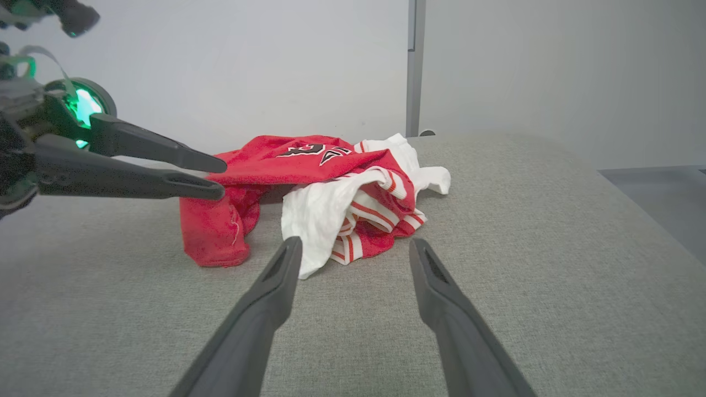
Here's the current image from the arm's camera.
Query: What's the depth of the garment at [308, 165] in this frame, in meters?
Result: approx. 0.30 meters
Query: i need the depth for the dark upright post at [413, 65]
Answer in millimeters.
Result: approx. 599 millimeters
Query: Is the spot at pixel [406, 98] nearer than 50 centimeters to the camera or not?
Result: no
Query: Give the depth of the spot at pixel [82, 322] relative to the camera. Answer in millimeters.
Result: approx. 230 millimeters
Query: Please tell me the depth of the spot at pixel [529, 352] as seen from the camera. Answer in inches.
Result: approx. 7 inches
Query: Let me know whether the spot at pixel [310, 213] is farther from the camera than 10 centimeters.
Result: yes
